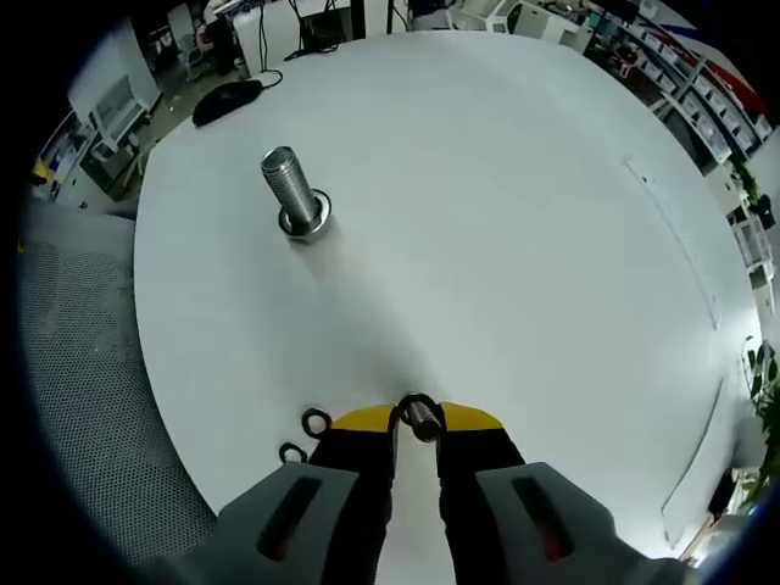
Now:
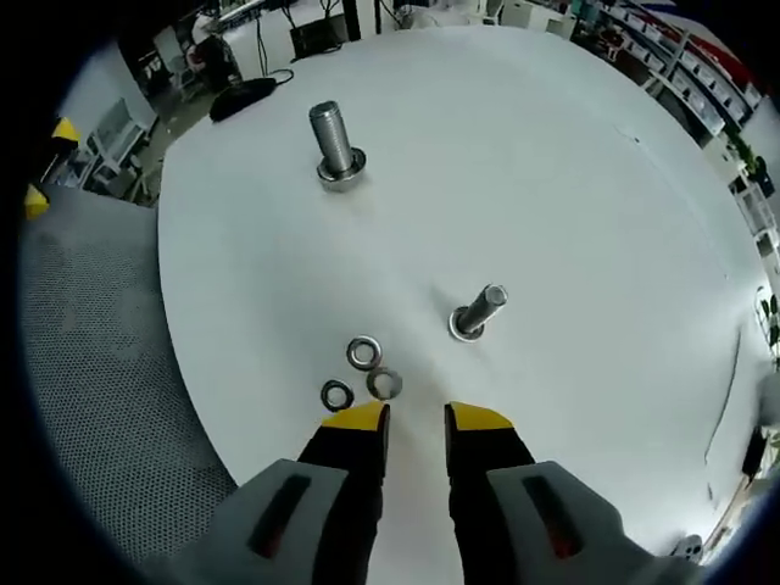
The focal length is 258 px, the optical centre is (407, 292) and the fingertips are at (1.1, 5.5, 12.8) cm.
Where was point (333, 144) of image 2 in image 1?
[292, 195]
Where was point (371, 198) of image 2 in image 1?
[339, 248]
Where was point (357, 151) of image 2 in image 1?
[322, 195]
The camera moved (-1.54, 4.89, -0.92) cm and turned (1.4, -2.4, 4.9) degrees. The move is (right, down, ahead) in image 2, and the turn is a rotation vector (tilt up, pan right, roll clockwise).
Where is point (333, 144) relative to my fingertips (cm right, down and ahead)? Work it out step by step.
Same point in image 1: (292, 195)
Lens distortion: too large to triangulate
Depth by eye ≈ 13.8 cm
Right of the camera ≈ -4.6 cm
Down from the camera ≈ -9.3 cm
From the fingertips = (right, down, depth) - fingertips = (-4.6, -9.3, 13.8) - (1.1, 5.5, 12.8) = (-5.7, -14.8, 1.0) cm
Between the fingers? no
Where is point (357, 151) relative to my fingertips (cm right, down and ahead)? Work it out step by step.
Same point in image 1: (322, 195)
Lens distortion: too large to triangulate
Depth by eye ≈ 16.6 cm
Right of the camera ≈ -3.6 cm
Down from the camera ≈ -10.3 cm
From the fingertips = (right, down, depth) - fingertips = (-3.6, -10.3, 16.6) - (1.1, 5.5, 12.8) = (-4.7, -15.8, 3.8) cm
Between the fingers? no
